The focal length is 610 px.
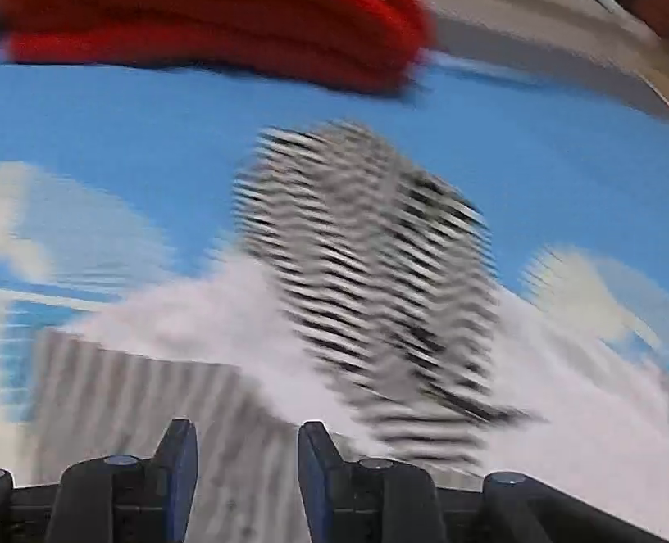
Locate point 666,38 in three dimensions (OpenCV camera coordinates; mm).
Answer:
(885, -605, 1348)

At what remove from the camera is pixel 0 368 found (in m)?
0.36

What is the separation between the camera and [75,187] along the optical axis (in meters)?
0.52

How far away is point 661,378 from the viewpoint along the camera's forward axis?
0.54 meters

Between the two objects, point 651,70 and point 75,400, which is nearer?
point 75,400

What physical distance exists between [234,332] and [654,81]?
4.687 ft

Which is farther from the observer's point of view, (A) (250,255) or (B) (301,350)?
(A) (250,255)

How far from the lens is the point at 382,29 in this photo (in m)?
0.74

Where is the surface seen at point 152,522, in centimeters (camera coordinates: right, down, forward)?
(-2.9, 4.1, 9.0)

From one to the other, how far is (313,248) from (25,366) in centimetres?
25.6

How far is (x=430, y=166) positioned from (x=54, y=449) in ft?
1.74

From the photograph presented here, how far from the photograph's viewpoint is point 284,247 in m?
0.52

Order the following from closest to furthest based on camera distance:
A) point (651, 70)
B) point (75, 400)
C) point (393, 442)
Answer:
point (75, 400) → point (393, 442) → point (651, 70)

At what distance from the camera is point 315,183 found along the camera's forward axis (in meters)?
0.58

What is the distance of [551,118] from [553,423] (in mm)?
653

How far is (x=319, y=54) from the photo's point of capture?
0.77 meters

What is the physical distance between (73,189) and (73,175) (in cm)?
2.3

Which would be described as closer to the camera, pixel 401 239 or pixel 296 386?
pixel 296 386

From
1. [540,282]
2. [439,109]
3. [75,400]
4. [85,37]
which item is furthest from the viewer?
[439,109]

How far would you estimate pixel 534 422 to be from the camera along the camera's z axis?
44.9 cm

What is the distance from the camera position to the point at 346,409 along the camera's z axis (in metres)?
0.42

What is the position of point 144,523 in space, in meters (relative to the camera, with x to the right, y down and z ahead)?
(-0.030, 0.041, 0.090)

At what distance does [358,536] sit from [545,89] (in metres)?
1.10
